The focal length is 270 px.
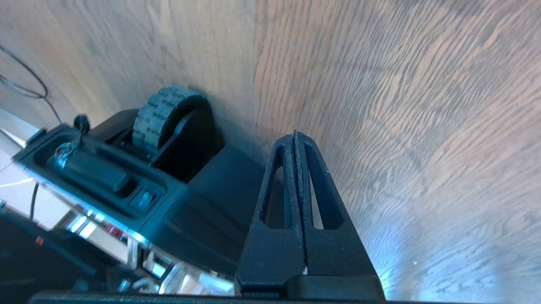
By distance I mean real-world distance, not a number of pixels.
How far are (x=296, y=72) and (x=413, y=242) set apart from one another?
36.2cm

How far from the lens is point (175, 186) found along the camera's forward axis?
1.113ft

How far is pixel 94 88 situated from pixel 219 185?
495 mm

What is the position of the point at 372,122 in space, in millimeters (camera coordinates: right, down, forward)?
(123, -36, 330)

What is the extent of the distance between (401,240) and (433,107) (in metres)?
0.297

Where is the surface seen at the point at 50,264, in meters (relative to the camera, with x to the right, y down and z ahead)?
(-0.243, 0.124, 0.296)

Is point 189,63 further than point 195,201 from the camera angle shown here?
Yes

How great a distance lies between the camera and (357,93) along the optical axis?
1.024 feet

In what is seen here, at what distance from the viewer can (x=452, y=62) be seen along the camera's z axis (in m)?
0.240

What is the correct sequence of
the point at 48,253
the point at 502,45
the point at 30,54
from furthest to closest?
the point at 30,54, the point at 48,253, the point at 502,45

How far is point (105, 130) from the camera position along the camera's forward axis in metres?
0.454

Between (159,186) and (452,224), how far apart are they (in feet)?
1.355

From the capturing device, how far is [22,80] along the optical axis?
91.2 centimetres

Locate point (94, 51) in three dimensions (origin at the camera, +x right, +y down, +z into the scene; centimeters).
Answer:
(-35.4, -20.1, 54.1)

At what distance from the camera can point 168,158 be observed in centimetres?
40.6

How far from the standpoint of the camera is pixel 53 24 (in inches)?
21.58

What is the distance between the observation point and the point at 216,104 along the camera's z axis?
0.466 metres

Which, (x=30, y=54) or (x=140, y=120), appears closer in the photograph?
(x=140, y=120)

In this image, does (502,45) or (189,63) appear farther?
(189,63)

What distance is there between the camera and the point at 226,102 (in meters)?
0.450

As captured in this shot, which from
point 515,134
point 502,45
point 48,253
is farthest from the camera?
point 48,253

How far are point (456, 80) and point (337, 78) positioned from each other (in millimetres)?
115

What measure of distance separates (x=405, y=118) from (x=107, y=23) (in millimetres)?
485
